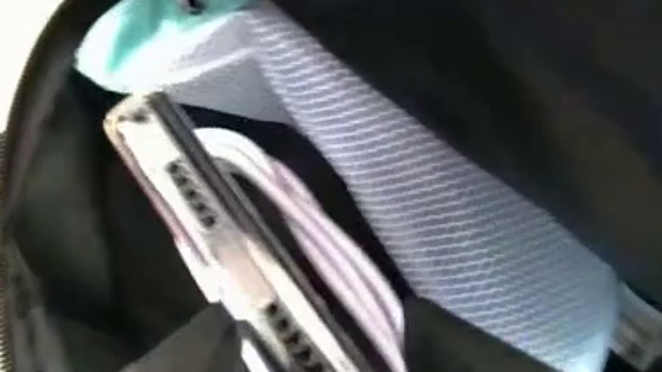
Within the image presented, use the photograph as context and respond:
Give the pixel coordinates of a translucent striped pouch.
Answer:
(420, 226)

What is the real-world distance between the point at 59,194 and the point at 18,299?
4.3 centimetres

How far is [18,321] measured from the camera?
0.496 ft

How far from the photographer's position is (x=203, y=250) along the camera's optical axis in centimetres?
10.9

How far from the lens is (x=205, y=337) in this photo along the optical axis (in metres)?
0.081

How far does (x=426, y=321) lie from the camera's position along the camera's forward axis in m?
0.093

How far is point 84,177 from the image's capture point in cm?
19.5

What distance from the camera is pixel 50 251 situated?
0.178 m

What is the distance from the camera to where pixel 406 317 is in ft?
0.330

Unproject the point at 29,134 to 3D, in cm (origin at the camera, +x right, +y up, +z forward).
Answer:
(-10.0, 1.7, 18.4)

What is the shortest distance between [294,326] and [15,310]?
9.5 centimetres

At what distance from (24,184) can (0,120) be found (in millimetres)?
113

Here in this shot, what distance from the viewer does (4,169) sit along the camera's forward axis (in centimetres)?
17.7

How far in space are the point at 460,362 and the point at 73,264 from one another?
0.476ft

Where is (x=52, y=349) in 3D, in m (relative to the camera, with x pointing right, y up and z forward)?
(-0.076, -0.044, 0.148)
